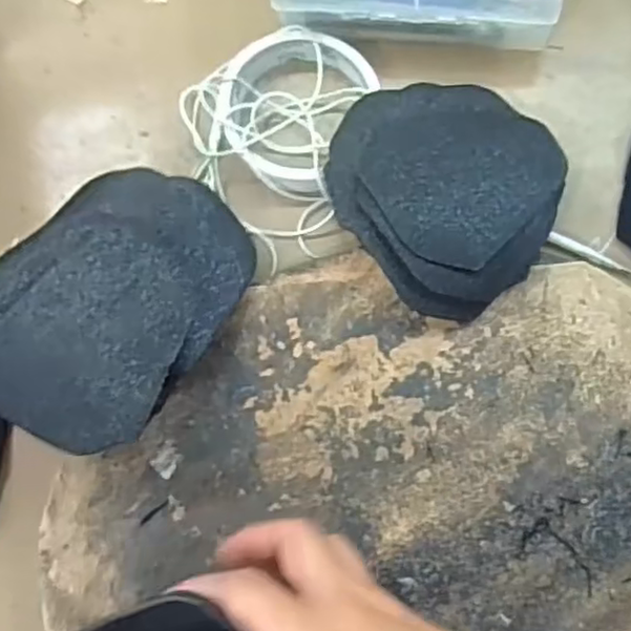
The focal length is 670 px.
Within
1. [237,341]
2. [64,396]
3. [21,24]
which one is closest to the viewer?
[64,396]

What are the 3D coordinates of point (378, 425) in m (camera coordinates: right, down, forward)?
(0.035, 0.059, 0.349)

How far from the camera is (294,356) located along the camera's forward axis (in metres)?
0.366

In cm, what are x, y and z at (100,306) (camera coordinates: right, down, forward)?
(-9.7, -0.2, 34.2)

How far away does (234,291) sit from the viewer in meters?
0.369

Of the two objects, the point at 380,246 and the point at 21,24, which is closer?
the point at 380,246

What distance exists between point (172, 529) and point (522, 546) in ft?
0.582

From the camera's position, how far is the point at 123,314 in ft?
1.117

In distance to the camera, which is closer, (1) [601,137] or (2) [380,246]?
(2) [380,246]

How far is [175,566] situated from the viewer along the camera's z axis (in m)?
0.341

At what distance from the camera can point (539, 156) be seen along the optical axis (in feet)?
1.185

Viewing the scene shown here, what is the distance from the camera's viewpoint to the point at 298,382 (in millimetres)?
362

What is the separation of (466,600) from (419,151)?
0.234 m

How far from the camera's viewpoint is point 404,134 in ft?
1.219

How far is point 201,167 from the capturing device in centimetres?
41.3

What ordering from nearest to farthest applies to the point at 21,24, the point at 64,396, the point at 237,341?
the point at 64,396
the point at 237,341
the point at 21,24

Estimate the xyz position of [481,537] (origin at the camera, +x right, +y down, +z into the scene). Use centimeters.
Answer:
(8.5, 11.4, 32.5)

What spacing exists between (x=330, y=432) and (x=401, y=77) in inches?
8.43

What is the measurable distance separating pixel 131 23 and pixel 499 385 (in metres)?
0.307

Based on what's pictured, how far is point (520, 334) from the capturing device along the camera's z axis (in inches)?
13.93

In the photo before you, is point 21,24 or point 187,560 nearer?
point 187,560

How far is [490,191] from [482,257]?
37mm

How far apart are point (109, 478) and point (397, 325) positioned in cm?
16.7
